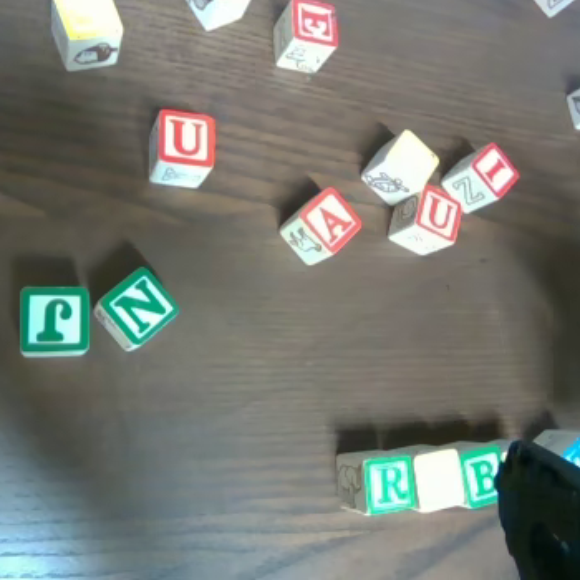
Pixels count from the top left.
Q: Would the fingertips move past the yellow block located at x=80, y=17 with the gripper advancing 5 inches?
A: No
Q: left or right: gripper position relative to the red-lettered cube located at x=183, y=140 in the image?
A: right
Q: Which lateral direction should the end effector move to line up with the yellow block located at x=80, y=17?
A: left
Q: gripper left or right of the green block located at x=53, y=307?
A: right
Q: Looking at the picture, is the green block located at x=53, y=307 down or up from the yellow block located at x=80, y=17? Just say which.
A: down
